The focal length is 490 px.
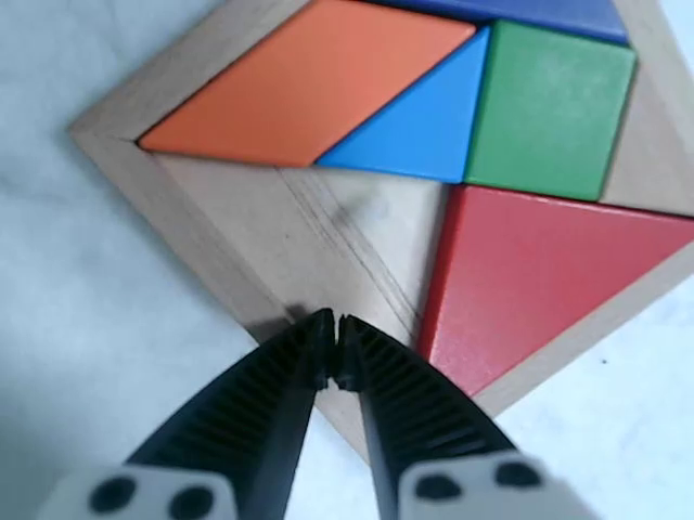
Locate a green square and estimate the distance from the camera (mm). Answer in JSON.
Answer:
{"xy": [553, 108], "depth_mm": 119}

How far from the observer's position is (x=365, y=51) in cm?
10.9

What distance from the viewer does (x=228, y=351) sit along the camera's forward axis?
0.411 feet

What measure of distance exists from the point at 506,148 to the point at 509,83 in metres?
0.015

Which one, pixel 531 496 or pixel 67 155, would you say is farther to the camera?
pixel 67 155

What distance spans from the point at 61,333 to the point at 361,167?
82mm

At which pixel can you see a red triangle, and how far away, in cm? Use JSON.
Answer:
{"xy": [542, 276], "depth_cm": 13.0}

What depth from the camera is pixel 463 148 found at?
11.7 centimetres

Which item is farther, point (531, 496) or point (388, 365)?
point (388, 365)

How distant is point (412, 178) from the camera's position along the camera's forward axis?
0.402 ft

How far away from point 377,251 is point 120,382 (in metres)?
0.072

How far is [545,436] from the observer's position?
0.491 ft

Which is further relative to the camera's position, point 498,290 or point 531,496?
point 498,290

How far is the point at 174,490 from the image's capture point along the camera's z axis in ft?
0.224

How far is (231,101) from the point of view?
106 millimetres

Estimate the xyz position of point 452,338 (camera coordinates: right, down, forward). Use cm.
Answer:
(2.6, 2.1, 13.1)

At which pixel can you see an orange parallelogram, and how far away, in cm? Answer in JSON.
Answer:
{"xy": [316, 76], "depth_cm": 10.8}

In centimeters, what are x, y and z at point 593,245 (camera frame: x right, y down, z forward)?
(6.3, -0.4, 13.1)

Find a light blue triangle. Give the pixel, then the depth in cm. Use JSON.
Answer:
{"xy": [418, 124], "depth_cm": 11.4}

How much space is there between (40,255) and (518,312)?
119 mm

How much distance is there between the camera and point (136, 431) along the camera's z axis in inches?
4.98
